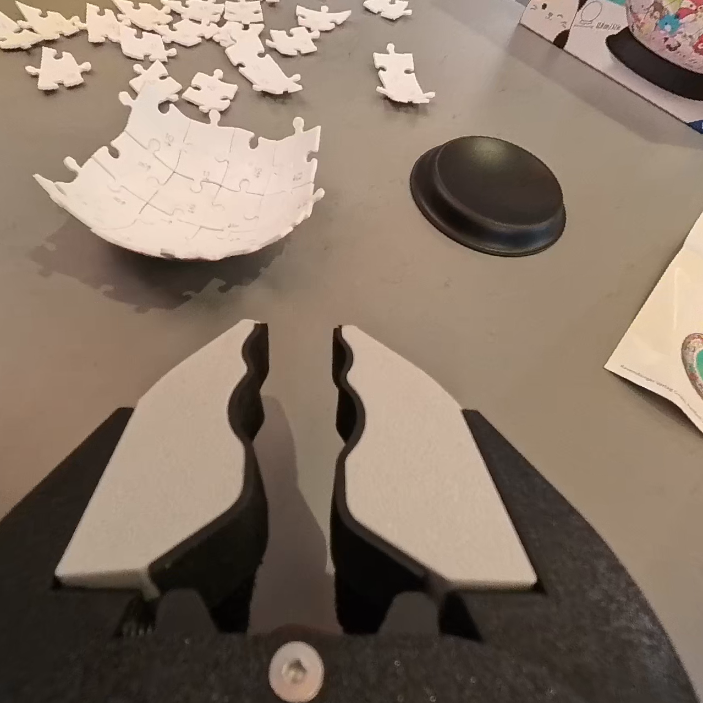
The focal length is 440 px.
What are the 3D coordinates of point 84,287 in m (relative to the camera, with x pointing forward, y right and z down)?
(0.185, -0.120, -0.028)

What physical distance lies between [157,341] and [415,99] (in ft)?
0.758

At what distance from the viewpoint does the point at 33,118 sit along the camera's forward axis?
0.751ft

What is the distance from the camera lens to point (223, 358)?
0.343ft

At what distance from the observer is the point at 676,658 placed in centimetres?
5.9

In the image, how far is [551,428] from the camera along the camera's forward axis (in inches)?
7.94

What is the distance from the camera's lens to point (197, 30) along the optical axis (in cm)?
29.5

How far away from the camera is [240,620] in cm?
13.8

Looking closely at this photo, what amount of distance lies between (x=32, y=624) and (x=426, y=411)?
7.4cm

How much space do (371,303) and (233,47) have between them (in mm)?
206

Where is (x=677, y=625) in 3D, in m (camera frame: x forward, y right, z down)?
(0.171, 0.114, 0.099)

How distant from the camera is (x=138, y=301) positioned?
0.187 m

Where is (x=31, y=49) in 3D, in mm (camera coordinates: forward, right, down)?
(256, -199, -185)

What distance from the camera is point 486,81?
337 millimetres

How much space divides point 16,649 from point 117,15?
37.0 centimetres

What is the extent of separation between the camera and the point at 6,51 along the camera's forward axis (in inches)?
9.87
